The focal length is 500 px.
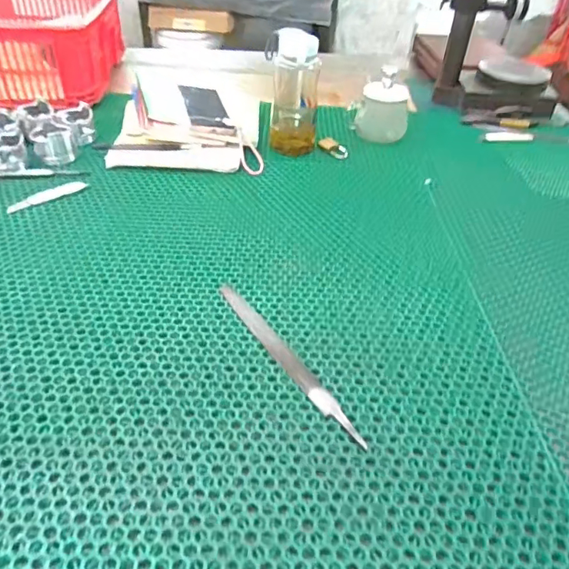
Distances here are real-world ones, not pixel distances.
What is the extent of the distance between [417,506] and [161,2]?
2297 millimetres

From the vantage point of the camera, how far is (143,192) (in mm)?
725

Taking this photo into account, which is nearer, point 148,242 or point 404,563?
point 404,563

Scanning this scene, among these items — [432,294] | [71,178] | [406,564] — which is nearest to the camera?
[406,564]

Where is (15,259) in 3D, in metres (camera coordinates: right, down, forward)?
(-0.322, -0.030, 0.598)

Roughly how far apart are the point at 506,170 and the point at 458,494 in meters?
0.611

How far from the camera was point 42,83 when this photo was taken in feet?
3.096

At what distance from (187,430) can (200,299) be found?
0.548ft

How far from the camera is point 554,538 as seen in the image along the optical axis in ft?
1.210

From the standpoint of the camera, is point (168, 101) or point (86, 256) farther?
point (168, 101)

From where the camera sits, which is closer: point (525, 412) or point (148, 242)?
point (525, 412)

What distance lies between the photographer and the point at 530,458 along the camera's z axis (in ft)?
1.379

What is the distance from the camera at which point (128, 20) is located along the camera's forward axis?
211.7cm

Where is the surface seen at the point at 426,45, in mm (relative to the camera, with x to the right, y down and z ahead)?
(357, -600, 1252)

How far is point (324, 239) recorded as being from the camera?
2.155 feet

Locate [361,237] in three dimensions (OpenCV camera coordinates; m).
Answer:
(0.104, -0.063, 0.667)

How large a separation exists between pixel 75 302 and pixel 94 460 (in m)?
0.197

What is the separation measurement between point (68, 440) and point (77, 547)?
0.091m

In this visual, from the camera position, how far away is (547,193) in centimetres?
78.4

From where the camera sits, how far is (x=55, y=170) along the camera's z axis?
775mm

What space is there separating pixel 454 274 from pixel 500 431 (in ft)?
0.749

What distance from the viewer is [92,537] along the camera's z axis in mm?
355

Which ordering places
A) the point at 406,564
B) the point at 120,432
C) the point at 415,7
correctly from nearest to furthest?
the point at 406,564 < the point at 120,432 < the point at 415,7
